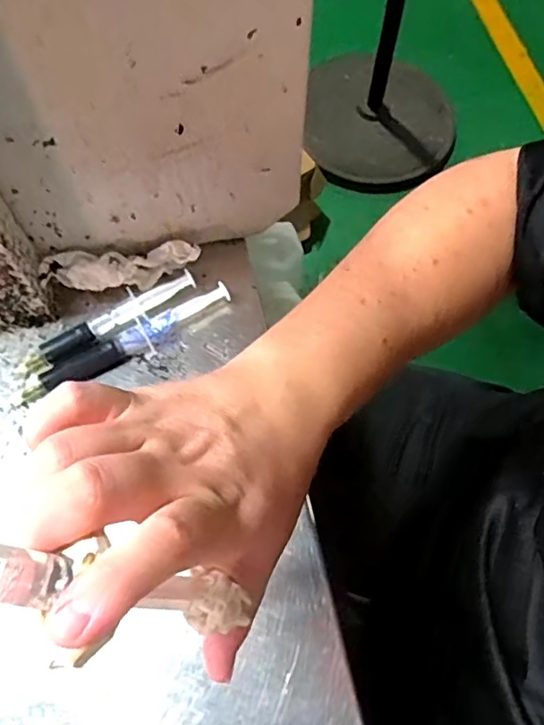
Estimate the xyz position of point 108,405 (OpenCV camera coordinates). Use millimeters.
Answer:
(-66, 17, 240)

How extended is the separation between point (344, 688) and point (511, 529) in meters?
0.146

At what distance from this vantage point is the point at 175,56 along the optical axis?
1.065 ft

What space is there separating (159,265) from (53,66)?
0.172 metres

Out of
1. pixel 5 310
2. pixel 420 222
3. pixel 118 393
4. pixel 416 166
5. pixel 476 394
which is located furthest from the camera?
pixel 416 166

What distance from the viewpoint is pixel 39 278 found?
433 millimetres

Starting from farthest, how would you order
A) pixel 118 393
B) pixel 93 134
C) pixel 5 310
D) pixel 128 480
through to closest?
pixel 5 310 → pixel 93 134 → pixel 118 393 → pixel 128 480

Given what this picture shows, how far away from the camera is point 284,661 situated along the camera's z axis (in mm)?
365

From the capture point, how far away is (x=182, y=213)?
44.6 cm

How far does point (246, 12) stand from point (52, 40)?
98mm

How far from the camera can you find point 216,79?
0.341 m

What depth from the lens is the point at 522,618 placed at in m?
0.348

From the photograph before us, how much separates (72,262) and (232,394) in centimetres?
24.2

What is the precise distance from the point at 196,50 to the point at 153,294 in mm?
181

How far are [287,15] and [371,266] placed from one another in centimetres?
13.8

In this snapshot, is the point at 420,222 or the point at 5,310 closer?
the point at 420,222

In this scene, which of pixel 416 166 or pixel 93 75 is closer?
pixel 93 75

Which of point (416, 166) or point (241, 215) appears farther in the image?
point (416, 166)

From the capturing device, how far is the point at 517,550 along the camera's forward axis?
368 millimetres

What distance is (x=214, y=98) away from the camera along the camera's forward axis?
13.90 inches

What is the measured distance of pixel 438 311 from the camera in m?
0.315

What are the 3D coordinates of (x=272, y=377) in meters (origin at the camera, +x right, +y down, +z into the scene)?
(0.000, 0.007, 0.271)

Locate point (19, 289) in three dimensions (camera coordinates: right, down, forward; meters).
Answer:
(-0.174, -0.050, 0.416)
